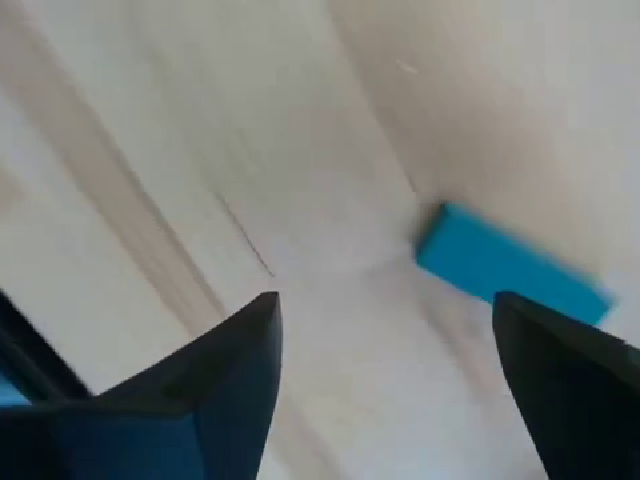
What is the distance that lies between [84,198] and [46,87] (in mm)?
42

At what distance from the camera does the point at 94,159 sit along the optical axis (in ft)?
0.563

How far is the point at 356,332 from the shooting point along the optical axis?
0.600 feet

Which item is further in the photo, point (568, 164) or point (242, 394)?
point (568, 164)

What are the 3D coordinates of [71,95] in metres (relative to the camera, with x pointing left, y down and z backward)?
(0.090, -0.052, -0.163)

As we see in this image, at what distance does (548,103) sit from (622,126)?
0.025 metres

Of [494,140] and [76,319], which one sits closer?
[494,140]

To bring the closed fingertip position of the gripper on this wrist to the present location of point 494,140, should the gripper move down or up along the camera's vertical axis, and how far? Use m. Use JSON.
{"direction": "up", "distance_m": 0.052}

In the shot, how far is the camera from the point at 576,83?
13.1cm

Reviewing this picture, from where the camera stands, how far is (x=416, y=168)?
15.1 centimetres

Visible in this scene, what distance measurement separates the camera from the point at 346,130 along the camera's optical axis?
0.150m

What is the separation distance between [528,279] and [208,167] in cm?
12.6

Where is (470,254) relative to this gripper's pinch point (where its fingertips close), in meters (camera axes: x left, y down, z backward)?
(-0.036, -0.013, -0.047)

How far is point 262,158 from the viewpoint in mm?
160

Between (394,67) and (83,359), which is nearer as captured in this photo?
(394,67)

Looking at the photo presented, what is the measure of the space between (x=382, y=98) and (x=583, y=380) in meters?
0.106

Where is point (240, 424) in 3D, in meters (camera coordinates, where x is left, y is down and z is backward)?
(0.013, 0.030, -0.071)

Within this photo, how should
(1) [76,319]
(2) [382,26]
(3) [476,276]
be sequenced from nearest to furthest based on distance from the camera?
(2) [382,26]
(3) [476,276]
(1) [76,319]

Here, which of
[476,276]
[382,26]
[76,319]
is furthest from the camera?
[76,319]

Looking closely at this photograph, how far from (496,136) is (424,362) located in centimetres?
9.8

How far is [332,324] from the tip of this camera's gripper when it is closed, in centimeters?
7.8

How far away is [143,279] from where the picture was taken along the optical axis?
0.626 ft

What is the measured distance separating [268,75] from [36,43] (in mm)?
83

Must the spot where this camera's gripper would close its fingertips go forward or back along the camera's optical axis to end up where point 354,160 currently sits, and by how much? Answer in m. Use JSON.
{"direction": "forward", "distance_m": 0.046}

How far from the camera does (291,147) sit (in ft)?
0.512

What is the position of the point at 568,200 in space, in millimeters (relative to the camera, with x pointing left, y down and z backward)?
(-88, -14, -146)

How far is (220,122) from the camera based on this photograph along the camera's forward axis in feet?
0.515
